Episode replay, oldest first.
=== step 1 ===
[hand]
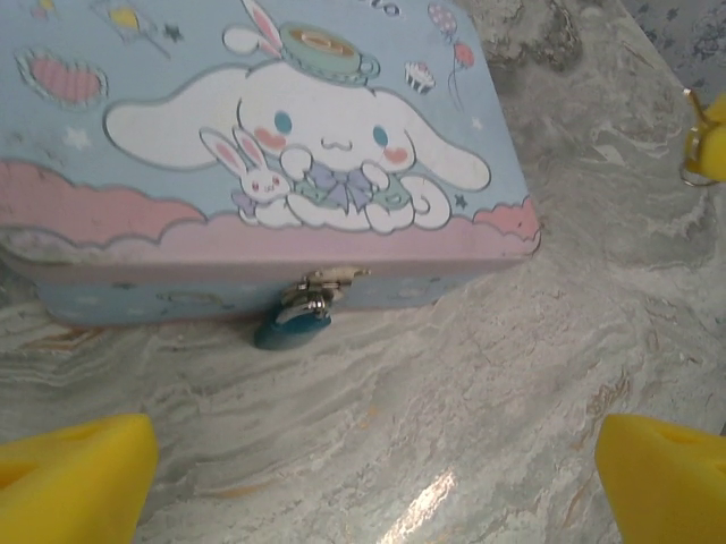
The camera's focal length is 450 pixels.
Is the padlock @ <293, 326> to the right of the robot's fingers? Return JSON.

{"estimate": false}

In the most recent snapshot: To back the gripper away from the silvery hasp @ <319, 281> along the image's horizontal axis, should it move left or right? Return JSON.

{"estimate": "right"}

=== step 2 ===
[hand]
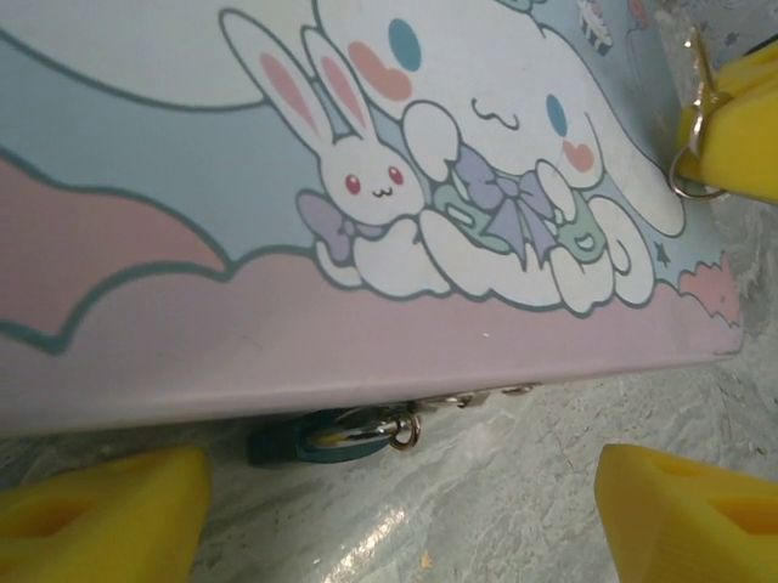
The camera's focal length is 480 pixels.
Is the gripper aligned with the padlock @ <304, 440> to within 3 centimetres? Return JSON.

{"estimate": true}

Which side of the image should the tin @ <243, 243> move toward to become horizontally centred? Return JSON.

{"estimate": "right"}

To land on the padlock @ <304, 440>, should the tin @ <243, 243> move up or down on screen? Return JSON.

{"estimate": "down"}

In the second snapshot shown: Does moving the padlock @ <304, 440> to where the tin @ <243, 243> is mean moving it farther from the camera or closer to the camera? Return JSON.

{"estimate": "closer"}

